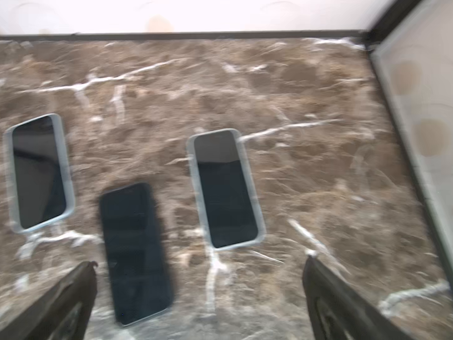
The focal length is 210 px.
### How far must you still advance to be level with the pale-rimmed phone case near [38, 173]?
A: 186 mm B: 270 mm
A

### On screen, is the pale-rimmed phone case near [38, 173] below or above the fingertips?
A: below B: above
B

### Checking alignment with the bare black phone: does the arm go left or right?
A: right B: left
B

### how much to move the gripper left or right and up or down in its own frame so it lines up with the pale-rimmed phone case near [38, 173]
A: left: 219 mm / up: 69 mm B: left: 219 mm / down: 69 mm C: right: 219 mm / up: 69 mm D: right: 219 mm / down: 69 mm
B

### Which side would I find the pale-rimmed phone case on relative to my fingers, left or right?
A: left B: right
A

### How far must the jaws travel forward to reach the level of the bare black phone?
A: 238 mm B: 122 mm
B

